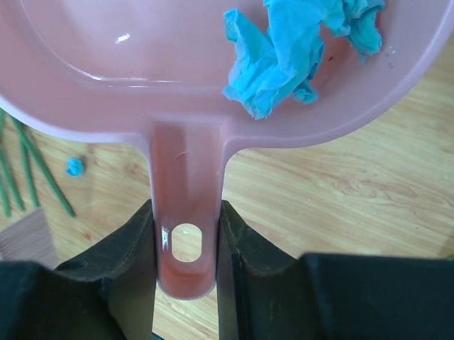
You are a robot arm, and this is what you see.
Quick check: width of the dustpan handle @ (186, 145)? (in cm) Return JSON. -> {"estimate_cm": 2.5}
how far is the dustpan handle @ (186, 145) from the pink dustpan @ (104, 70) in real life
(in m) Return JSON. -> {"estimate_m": 0.044}
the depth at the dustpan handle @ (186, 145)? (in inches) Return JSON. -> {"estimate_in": 4.2}
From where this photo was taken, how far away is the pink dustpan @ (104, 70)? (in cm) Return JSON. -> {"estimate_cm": 11.7}
